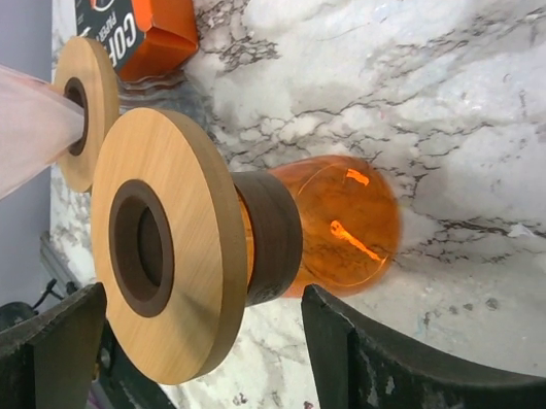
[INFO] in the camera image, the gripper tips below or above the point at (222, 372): Above
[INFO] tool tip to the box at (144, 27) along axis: 26 centimetres
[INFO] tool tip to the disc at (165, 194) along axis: 3 centimetres
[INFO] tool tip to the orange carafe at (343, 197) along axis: 11 centimetres
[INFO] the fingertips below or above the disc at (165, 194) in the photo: Below
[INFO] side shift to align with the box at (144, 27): 5 centimetres to the left
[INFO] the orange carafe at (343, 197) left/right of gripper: Right
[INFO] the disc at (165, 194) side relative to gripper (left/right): Left
